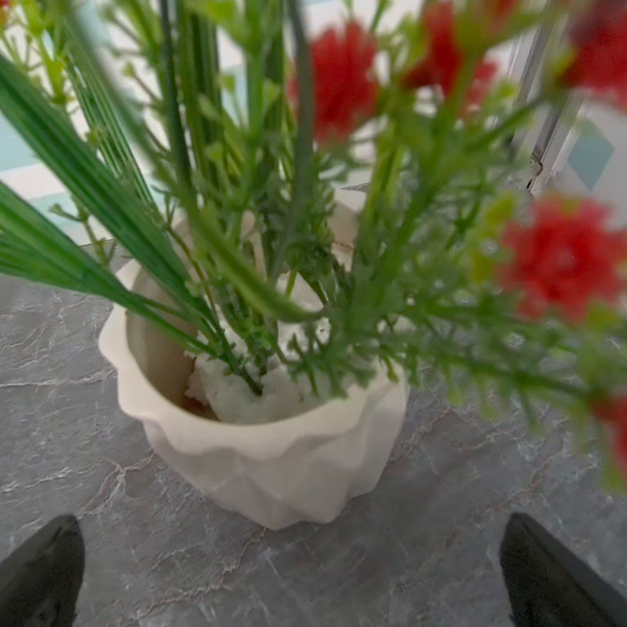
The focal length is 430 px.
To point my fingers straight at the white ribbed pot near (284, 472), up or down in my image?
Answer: up
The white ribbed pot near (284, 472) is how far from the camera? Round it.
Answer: ~4 in
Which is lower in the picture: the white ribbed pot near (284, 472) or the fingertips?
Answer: the fingertips
